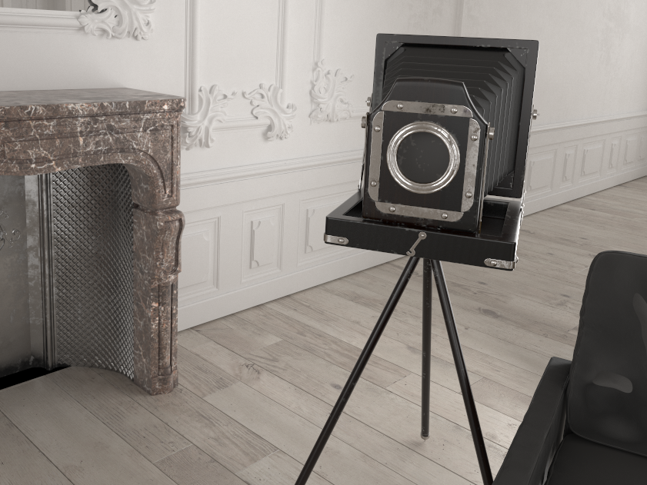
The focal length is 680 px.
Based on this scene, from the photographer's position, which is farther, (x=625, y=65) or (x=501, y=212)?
(x=625, y=65)

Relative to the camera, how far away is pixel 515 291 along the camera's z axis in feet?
14.2

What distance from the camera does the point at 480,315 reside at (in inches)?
155

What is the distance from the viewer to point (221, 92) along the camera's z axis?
330 centimetres

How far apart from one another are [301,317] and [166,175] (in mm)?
1387

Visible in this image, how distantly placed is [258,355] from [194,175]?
3.02 ft

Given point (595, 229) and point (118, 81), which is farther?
point (595, 229)

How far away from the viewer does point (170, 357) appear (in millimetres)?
2929

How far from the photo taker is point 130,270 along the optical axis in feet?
9.36

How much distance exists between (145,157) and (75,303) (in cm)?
85

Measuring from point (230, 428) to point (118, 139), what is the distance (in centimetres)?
119

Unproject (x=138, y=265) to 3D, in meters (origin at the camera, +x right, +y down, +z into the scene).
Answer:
(-0.76, 0.09, 2.80)

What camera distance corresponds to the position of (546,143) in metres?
6.12

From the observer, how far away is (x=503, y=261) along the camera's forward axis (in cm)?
178

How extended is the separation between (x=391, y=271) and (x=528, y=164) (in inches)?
85.9

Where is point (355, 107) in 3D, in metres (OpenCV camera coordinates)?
(0.19, -0.81, 4.04)

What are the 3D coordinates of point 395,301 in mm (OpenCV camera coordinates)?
(218, 177, 2096)

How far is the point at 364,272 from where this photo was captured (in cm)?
450

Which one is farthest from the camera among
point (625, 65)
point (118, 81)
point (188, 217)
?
point (625, 65)

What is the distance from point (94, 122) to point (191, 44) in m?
0.91

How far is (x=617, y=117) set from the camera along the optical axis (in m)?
7.20

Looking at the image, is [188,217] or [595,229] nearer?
[188,217]

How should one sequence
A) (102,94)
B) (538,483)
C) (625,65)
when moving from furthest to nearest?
(625,65), (102,94), (538,483)
